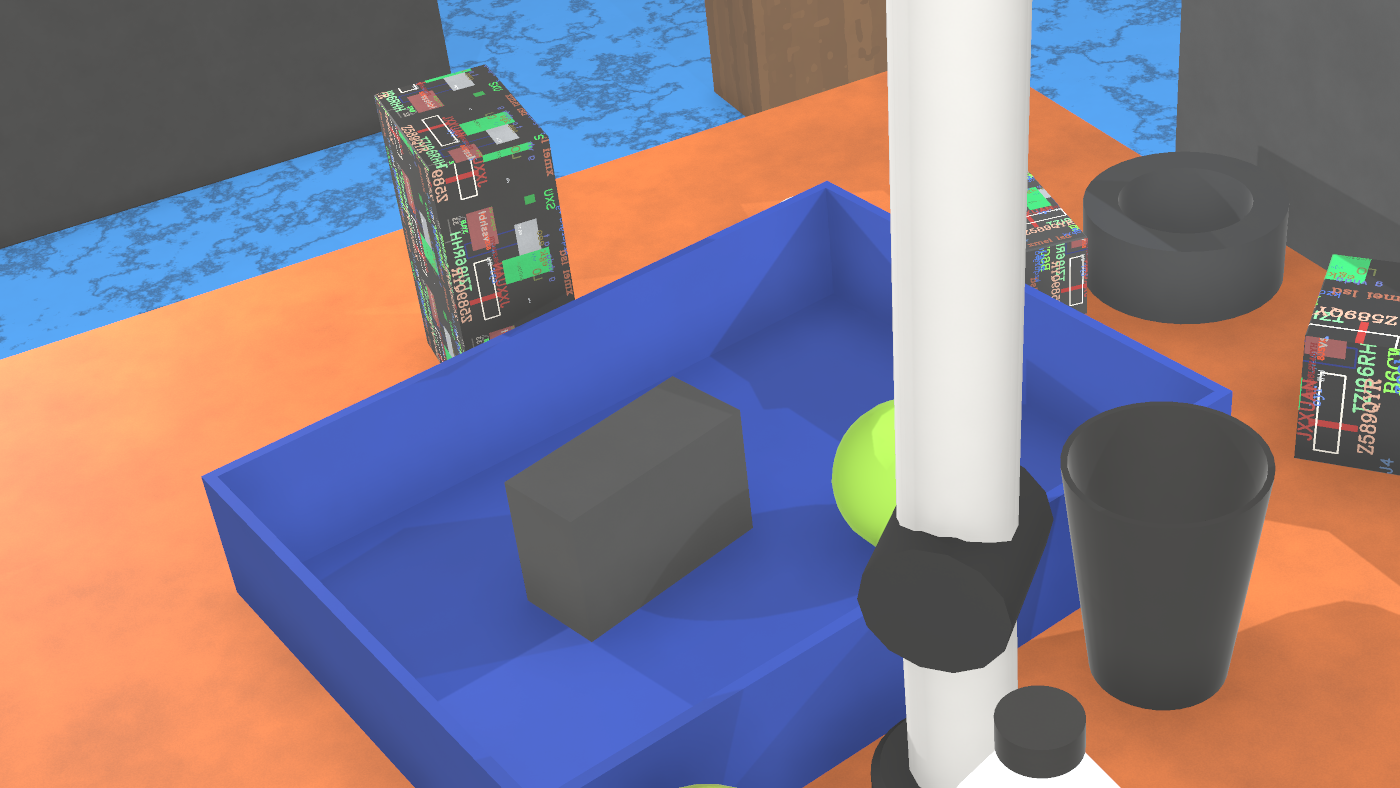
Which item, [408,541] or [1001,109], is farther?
[408,541]

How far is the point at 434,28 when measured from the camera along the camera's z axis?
3.230 metres

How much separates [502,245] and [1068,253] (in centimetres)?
29.9

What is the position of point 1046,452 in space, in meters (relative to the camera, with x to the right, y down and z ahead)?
(0.181, 0.031, 1.026)

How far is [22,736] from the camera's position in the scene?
932mm

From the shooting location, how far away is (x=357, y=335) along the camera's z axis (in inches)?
47.05

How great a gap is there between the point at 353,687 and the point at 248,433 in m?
0.273

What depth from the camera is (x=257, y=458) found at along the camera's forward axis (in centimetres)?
97.0

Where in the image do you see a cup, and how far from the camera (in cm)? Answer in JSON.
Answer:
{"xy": [1157, 572], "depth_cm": 81.3}

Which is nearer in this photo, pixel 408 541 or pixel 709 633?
pixel 709 633

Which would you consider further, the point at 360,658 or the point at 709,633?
the point at 709,633

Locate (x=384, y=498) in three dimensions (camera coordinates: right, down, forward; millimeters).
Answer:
(-165, 55, 1030)

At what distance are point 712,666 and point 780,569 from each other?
0.074m

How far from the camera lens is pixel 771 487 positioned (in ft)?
3.365

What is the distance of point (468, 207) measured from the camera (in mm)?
1025

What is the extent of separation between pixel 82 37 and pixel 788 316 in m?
2.125

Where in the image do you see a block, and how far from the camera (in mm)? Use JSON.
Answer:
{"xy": [630, 506], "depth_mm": 925}

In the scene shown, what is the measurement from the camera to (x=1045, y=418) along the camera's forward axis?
3.446 ft

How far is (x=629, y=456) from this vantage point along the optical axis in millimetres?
936
